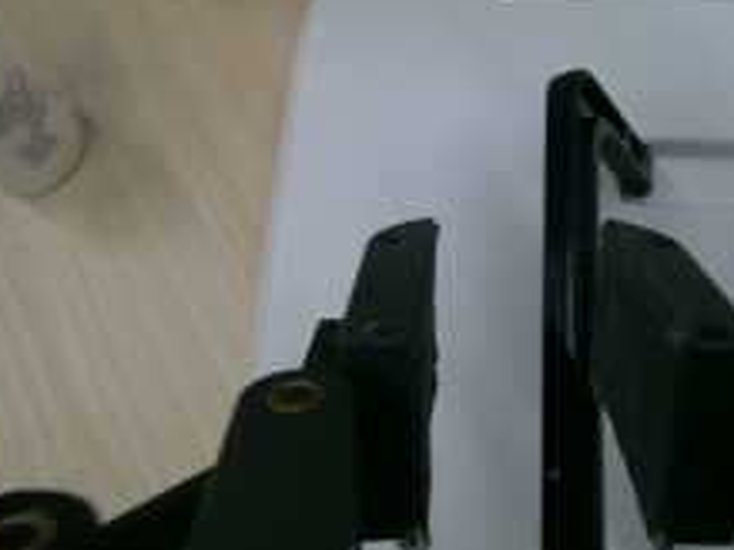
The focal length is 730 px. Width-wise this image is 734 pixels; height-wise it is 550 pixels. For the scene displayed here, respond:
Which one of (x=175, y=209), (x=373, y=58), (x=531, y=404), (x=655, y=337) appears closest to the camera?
(x=655, y=337)

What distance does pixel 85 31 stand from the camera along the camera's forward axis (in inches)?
9.47

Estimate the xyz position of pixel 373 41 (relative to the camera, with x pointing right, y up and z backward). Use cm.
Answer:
(0.2, 6.1, -18.8)

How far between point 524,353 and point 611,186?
4.6cm

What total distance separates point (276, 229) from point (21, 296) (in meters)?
0.08

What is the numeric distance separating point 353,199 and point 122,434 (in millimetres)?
86

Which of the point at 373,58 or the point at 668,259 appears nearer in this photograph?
the point at 668,259

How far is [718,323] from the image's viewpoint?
7.1 centimetres

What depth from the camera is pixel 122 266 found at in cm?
21.3

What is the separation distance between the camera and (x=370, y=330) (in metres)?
0.08

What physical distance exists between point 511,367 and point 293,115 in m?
0.08

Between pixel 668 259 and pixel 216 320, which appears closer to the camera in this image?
pixel 668 259

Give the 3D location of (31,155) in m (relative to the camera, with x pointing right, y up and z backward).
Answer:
(-0.091, 0.033, -0.209)

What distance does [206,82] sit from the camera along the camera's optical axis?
0.742 feet

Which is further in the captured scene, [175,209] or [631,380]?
[175,209]

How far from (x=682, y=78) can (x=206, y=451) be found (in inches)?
5.99

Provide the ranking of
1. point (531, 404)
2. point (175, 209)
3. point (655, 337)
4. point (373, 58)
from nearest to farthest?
point (655, 337) → point (531, 404) → point (373, 58) → point (175, 209)

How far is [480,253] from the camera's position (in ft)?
0.56

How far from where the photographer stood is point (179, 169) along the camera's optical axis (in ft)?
0.72

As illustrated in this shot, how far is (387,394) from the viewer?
0.250 feet

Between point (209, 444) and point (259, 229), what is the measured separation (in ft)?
0.19

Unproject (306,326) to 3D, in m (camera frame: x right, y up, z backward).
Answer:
(-0.013, -0.012, -0.172)

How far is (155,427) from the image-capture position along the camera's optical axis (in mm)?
198
